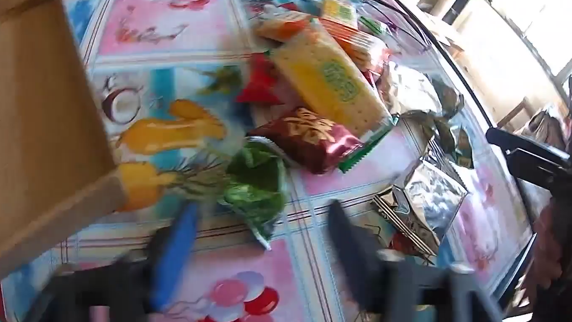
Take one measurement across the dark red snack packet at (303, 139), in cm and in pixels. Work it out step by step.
Actual span ~ 3.3 cm
Edges: (292, 160), (318, 116)
Span in pixels = sqrt((318 - 292)**2 + (160 - 116)**2) = 51 px
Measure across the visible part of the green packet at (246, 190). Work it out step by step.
Actual span ~ 3.3 cm
Edges: (226, 183), (285, 203)
Span in pixels = sqrt((285 - 226)**2 + (203 - 183)**2) = 62 px
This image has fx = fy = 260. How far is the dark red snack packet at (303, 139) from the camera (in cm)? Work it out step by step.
Distance from the camera = focal length * actual span / span in pixels = 260 * 3.3 / 51 = 16.8 cm
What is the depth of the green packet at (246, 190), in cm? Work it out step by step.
Distance from the camera = focal length * actual span / span in pixels = 260 * 3.3 / 62 = 13.8 cm
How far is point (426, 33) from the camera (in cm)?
40.4
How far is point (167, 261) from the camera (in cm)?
7.3
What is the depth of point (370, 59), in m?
0.205
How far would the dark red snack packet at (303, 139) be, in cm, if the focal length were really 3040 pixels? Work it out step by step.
Distance from the camera = focal length * actual span / span in pixels = 3040 * 3.3 / 51 = 196.7 cm
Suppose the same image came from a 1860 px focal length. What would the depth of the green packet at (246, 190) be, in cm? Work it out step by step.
Distance from the camera = focal length * actual span / span in pixels = 1860 * 3.3 / 62 = 99.0 cm
